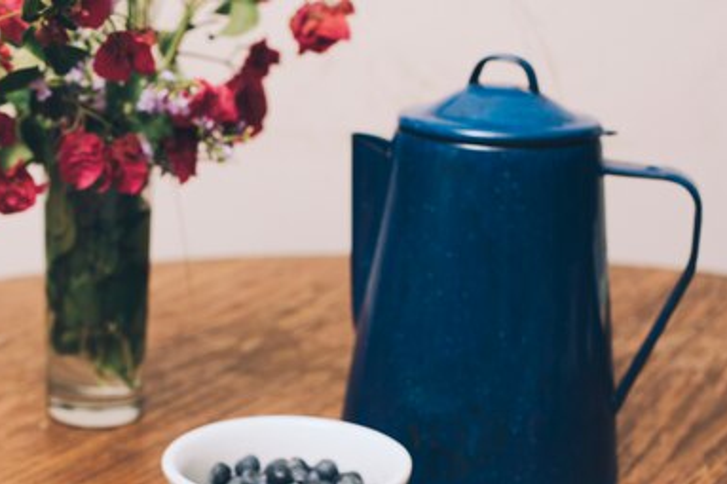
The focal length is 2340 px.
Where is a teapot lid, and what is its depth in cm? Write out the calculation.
Location: (500, 114)
Edges: (407, 111), (598, 122)
Size in the image = sqrt((598 - 407)^2 + (122 - 111)^2) = 191 px
Physical size ≈ 9.4 cm
Distance = focal length * physical size / size in the image = 2340 * 9.4 / 191 = 115.2 cm
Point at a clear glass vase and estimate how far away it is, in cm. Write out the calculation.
Location: (95, 304)
Edges: (95, 190), (95, 426)
Size in the image = 426 - 190 = 236 px
Physical size ≈ 12.7 cm
Distance = focal length * physical size / size in the image = 2340 * 12.7 / 236 = 125.9 cm
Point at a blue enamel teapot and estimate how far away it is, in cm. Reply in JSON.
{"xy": [492, 295], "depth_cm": 114.9}
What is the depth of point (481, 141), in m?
1.13
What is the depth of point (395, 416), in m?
1.19
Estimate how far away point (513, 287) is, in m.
1.15
